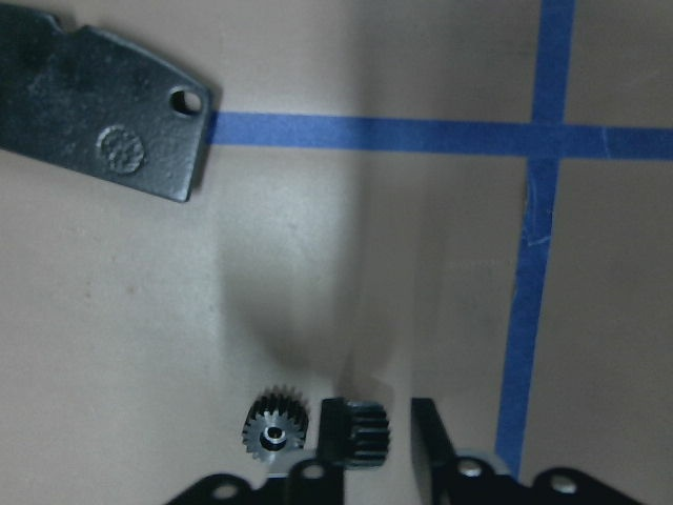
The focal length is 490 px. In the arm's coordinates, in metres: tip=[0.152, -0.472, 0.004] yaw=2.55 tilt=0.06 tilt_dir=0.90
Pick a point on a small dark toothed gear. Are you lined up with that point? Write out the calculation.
Small dark toothed gear: at (277, 423)
Going straight down, the gripper lands at: (377, 429)
Offset right in the image ≈ -0.034 m
Offset up in the image ≈ 0.000 m
Image right, in the arm's axes = (cos(yaw), sin(yaw)) = (cos(2.55), sin(2.55)) = (-0.830, 0.558)
Image up, in the arm's axes = (-sin(yaw), cos(yaw)) = (-0.558, -0.830)
Move = offset right · image right + offset up · image up = -0.034 · (-0.830, 0.558) + 0.000 · (-0.558, -0.830) = (0.028, -0.019) m
Target = tip + move = (0.152, -0.472) + (0.028, -0.019) = (0.180, -0.491) m
Distance to move = √(0.028² + (-0.019)²) = 0.034 m
Lined up (within 0.02 m)? 0.034 ≥ 0.02, so no
